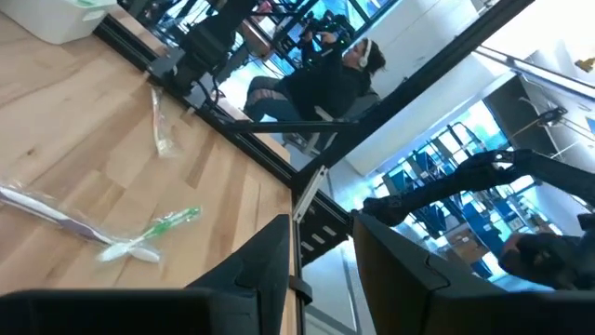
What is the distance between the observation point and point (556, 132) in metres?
4.450

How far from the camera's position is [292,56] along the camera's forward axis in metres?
2.335

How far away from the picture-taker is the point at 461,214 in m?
4.878

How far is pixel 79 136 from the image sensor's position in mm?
393

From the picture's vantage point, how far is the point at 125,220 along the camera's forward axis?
1.204ft

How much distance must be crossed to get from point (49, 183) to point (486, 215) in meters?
5.553

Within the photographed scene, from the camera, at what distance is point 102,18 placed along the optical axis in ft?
1.722

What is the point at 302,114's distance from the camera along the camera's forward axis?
7.464ft

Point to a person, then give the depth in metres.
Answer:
(325, 78), 2.161 metres

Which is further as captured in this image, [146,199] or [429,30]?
[429,30]

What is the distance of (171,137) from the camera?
1.772 feet

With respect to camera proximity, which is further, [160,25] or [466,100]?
[466,100]

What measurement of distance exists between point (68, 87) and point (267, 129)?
0.365 m

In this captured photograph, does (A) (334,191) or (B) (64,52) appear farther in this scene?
(A) (334,191)

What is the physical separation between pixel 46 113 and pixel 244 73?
249.9cm

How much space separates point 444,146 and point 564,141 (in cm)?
166.0

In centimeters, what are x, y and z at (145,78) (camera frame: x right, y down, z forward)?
(-30.6, -18.2, 59.4)

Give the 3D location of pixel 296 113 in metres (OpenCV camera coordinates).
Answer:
(-0.026, -0.433, 2.277)
